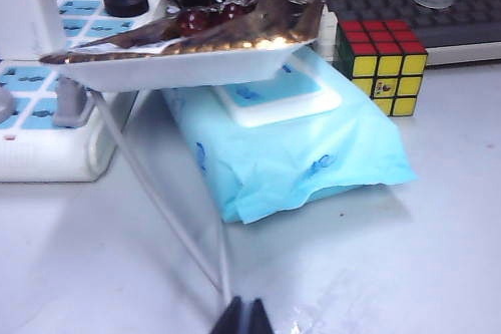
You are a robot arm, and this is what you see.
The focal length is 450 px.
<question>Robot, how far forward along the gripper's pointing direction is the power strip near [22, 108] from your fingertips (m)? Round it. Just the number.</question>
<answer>0.20</answer>
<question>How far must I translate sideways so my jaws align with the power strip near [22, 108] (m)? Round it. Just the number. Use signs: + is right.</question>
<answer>-0.17</answer>
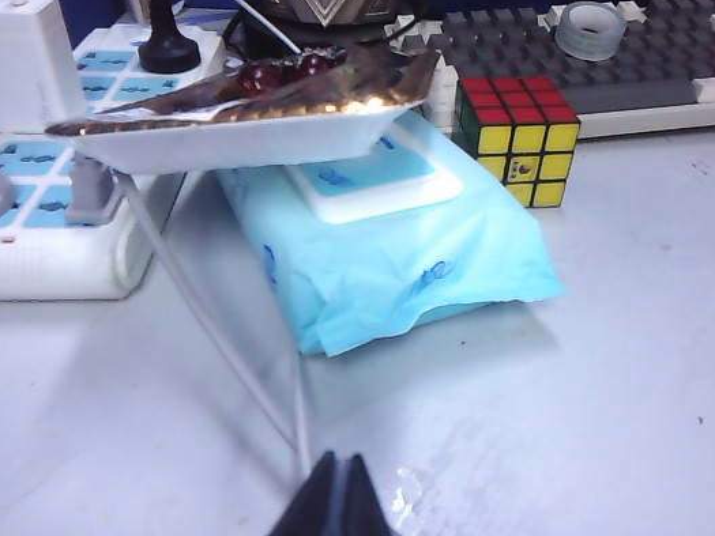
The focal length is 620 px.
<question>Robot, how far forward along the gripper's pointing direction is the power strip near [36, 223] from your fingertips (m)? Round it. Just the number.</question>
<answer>0.18</answer>
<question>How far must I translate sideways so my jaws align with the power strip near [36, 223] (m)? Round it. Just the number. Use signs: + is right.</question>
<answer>-0.16</answer>
